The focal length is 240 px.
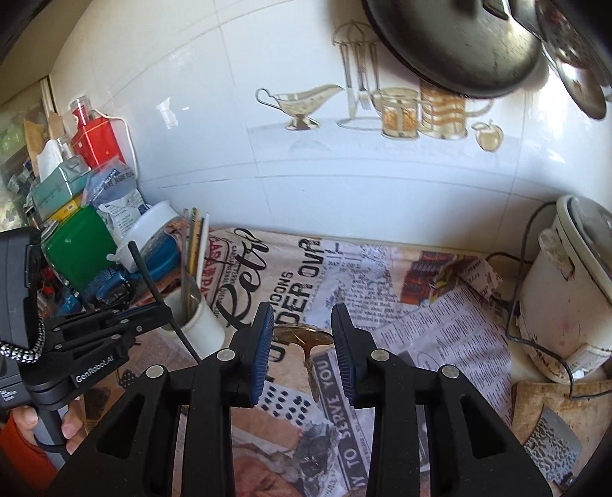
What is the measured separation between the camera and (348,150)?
32.2 cm

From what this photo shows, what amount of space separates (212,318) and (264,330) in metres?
0.28

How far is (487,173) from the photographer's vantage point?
254 mm

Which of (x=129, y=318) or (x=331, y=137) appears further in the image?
(x=331, y=137)

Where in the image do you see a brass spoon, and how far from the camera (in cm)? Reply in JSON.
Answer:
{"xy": [306, 338], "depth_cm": 34.7}

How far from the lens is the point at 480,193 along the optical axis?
0.28 m

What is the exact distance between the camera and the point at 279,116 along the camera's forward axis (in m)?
0.32

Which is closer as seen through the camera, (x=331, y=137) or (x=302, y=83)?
(x=302, y=83)

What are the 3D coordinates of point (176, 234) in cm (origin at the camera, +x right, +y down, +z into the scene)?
(-27.2, -4.1, 47.1)

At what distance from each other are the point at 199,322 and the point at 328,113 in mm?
348

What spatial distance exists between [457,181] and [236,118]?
36.5cm

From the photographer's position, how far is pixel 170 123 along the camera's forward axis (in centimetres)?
37.4

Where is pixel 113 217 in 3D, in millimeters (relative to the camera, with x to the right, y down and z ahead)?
(-395, -75, 383)

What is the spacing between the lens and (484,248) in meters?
0.33

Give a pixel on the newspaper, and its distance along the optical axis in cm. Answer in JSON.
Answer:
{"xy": [440, 325], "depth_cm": 31.1}

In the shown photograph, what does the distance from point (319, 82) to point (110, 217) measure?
1.564 ft

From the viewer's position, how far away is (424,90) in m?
0.22

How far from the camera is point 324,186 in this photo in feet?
1.25

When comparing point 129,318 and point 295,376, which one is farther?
point 295,376
